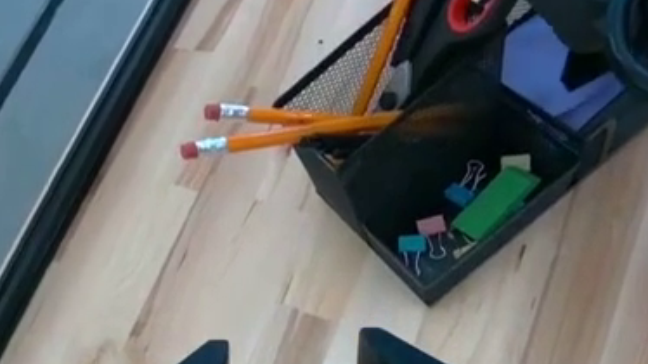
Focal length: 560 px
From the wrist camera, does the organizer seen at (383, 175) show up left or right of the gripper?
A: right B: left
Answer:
A: right
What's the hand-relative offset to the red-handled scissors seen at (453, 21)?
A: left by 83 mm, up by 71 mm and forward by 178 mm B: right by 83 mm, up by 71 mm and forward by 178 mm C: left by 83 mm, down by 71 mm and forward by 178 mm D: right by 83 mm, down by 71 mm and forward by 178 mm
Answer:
B: right by 83 mm, up by 71 mm and forward by 178 mm
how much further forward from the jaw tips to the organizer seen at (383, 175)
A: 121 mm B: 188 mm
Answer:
B: 188 mm
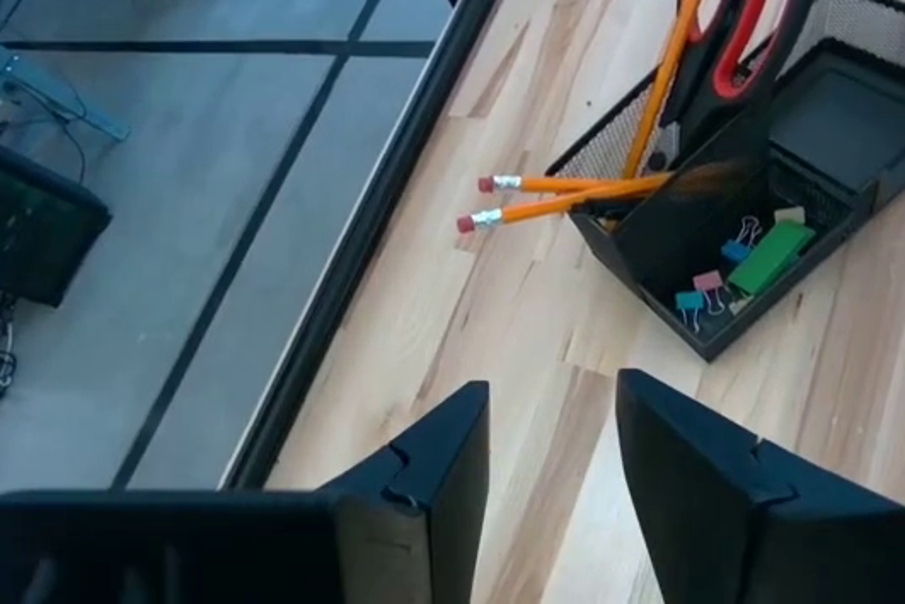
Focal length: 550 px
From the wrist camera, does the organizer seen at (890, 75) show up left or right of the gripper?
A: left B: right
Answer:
B: right
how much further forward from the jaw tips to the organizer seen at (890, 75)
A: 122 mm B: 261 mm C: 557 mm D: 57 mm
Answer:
B: 261 mm
